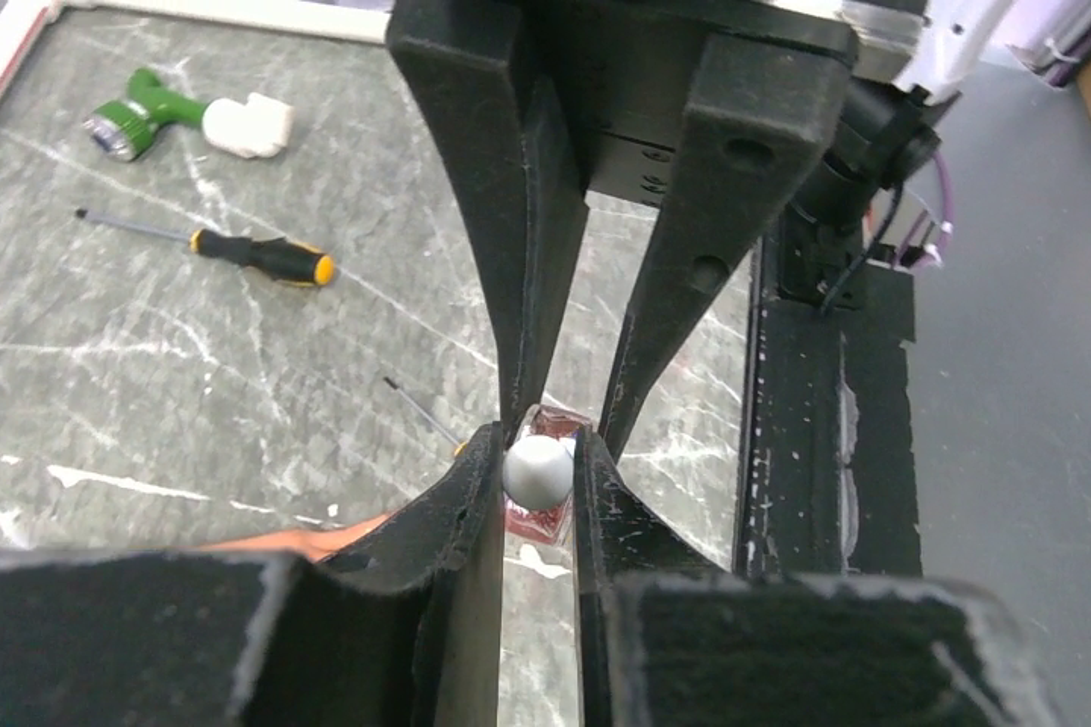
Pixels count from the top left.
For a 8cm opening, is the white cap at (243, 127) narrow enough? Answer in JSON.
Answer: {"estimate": true}
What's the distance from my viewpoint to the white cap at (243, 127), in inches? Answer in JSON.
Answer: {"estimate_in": 19.5}
